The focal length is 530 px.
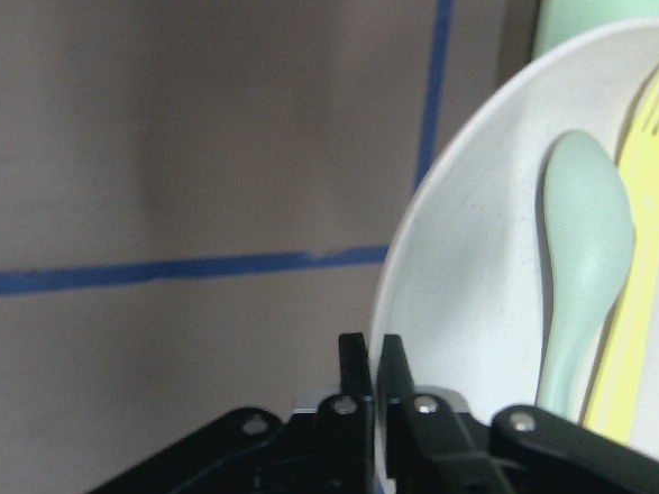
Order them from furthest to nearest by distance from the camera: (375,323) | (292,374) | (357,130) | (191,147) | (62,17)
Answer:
(292,374), (357,130), (191,147), (62,17), (375,323)

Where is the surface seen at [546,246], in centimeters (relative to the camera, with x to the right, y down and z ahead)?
(7.5, 0.0, 18.2)

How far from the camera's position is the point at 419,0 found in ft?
0.858

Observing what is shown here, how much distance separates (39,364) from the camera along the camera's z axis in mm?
238

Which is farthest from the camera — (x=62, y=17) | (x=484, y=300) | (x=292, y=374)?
(x=292, y=374)

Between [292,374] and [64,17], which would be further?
[292,374]

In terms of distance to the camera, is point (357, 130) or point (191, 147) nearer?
point (191, 147)

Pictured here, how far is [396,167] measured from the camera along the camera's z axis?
282 millimetres

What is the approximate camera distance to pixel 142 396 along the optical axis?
0.855 ft

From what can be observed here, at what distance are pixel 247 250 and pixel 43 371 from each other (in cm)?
10.7

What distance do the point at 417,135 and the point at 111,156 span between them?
0.153 meters

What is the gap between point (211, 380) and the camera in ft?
0.895

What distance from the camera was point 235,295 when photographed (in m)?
0.266

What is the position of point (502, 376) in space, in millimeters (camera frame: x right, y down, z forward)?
(63, 47, 192)

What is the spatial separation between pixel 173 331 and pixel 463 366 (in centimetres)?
14.3

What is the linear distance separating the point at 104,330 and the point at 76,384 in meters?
0.029

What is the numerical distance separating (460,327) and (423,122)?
13.8cm

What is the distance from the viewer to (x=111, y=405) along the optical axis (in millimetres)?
256

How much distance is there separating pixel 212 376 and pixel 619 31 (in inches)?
9.01

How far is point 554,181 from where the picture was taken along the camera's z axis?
17.2cm

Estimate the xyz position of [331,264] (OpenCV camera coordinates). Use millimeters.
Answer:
(1, 9, 282)

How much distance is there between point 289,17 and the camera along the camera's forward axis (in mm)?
240

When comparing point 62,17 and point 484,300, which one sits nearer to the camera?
point 484,300
